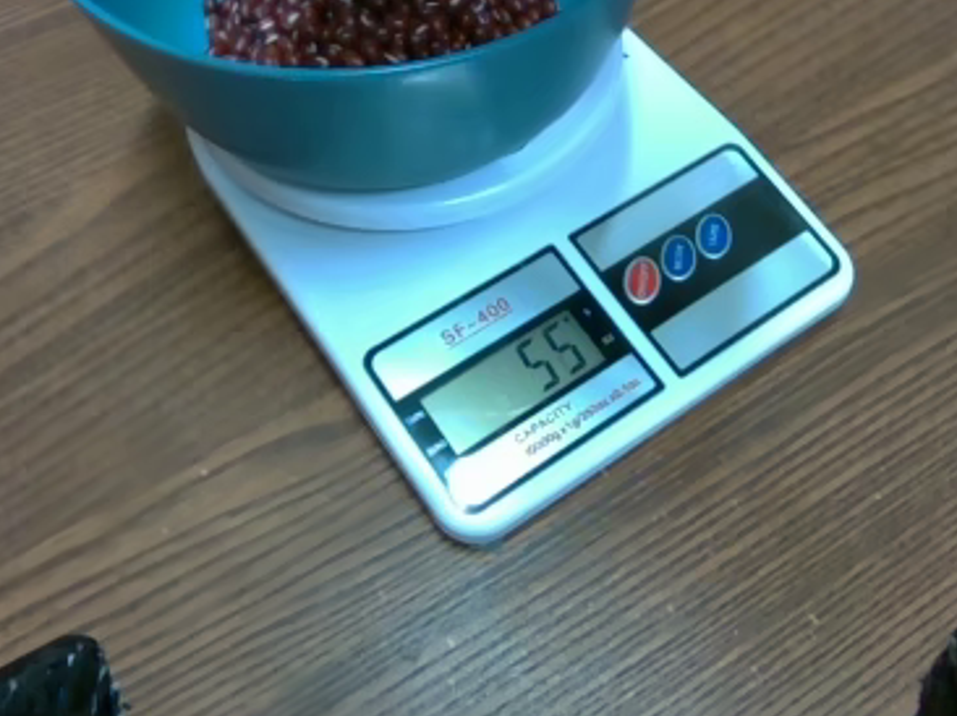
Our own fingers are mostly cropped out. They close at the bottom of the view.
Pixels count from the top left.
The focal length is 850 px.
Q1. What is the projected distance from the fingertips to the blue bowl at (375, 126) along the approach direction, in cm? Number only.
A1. 13.0

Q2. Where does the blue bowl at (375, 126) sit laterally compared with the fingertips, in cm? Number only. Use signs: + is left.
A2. 3.5

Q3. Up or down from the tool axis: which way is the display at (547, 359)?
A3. down

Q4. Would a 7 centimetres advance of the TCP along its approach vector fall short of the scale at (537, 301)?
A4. Yes

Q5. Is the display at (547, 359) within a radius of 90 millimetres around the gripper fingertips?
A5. No

